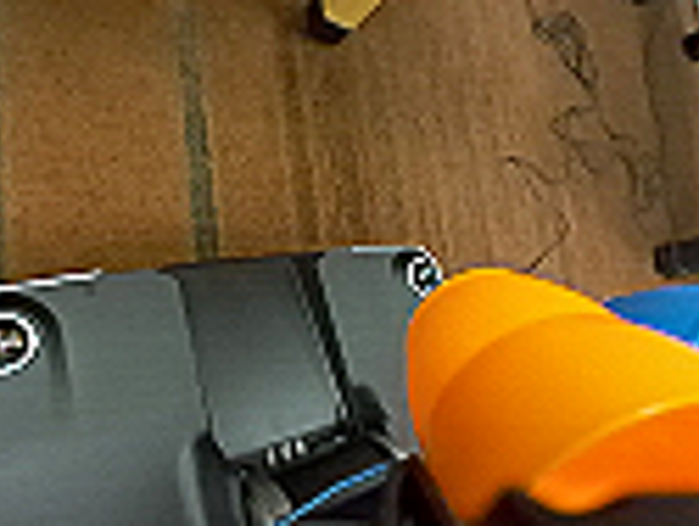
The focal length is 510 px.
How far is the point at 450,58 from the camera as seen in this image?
144.4 centimetres

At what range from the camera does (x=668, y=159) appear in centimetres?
206.2

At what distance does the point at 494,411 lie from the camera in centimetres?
12.8

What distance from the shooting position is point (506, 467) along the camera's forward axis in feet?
0.384

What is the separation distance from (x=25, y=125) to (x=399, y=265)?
0.600m

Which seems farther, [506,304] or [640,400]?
[506,304]

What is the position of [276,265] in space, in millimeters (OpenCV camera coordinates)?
(-99, 4, 690)

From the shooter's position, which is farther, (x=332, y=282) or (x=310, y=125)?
(x=310, y=125)

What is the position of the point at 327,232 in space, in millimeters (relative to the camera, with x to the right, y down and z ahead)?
(-46, -63, 1041)

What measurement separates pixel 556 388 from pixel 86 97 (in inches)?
35.15

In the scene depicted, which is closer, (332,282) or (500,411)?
(500,411)

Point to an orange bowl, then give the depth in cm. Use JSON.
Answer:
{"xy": [578, 405], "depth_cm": 11.4}

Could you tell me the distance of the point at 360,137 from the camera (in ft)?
3.812

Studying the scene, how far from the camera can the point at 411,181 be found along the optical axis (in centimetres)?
123.0

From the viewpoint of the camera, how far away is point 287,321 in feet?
2.212

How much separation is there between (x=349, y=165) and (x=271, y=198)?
227mm

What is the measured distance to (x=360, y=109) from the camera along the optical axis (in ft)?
3.881

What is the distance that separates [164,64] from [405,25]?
28.13 inches
